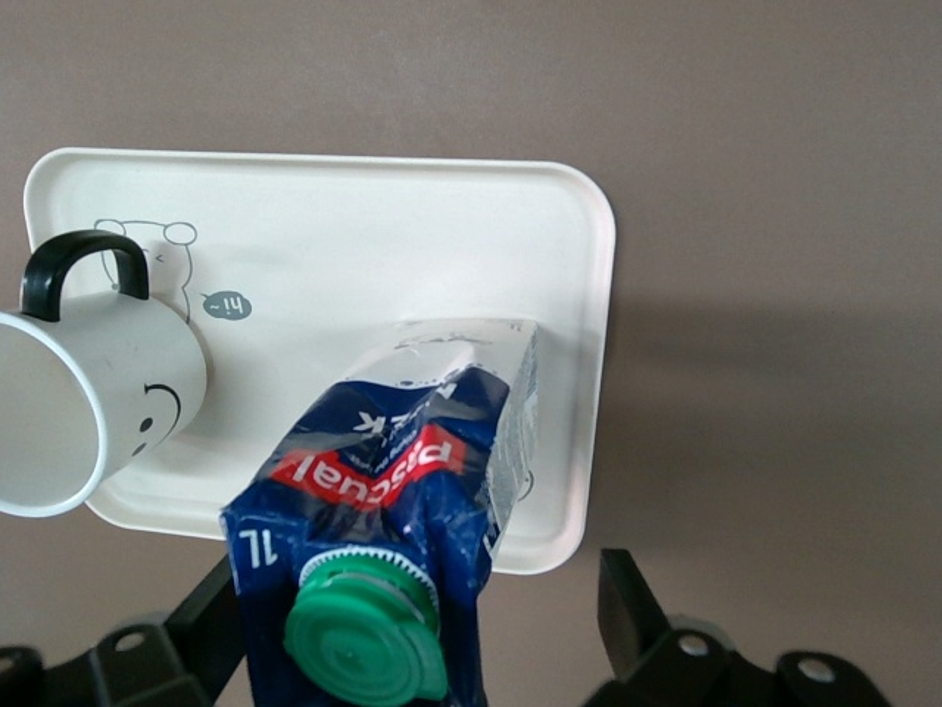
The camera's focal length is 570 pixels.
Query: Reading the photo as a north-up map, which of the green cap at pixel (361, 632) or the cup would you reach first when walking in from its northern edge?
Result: the cup
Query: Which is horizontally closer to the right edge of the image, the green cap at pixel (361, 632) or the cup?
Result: the green cap
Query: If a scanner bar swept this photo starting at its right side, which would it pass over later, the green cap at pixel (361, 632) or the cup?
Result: the cup
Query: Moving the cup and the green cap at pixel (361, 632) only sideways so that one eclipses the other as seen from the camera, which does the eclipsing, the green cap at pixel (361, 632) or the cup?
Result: the green cap
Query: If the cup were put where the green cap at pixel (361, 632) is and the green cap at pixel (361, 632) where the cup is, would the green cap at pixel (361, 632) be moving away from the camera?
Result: yes
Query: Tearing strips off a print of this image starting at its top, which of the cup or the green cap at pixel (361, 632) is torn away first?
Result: the cup
